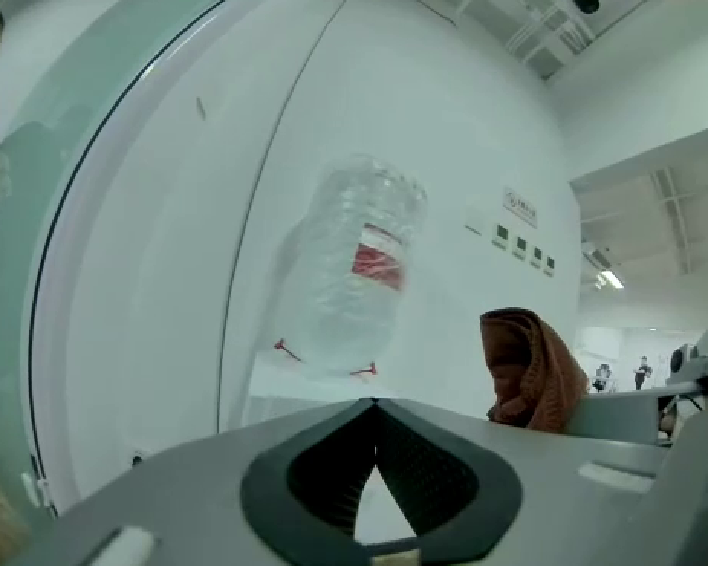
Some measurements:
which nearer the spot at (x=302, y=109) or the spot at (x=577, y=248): The spot at (x=302, y=109)
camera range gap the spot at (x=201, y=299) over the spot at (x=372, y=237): 130 millimetres
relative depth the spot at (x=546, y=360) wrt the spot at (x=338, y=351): -299 millimetres
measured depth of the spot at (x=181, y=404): 520 millimetres
